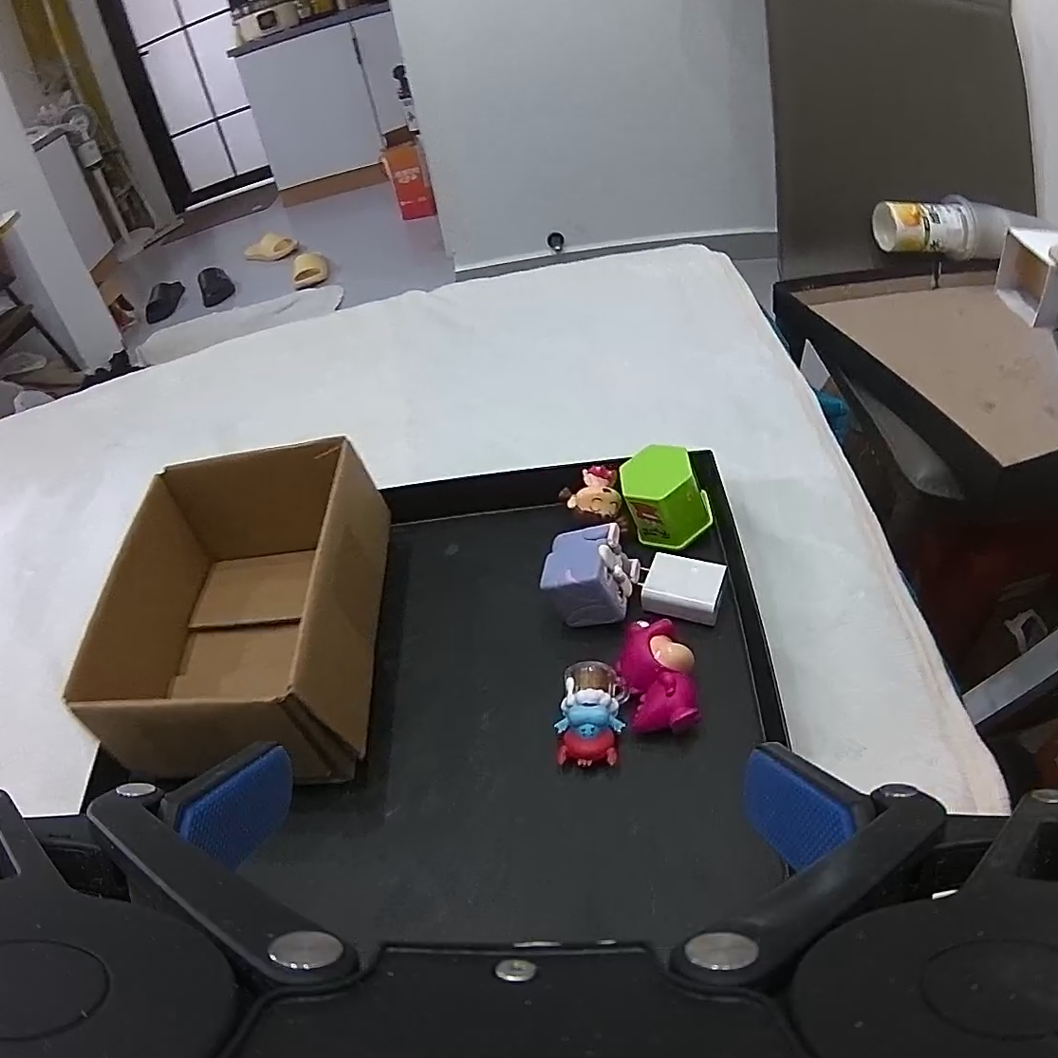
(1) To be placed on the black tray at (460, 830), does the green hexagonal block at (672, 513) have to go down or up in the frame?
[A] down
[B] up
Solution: A
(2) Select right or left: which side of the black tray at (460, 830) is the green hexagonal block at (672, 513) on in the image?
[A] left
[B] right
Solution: B
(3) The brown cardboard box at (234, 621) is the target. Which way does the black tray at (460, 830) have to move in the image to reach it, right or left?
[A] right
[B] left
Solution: B
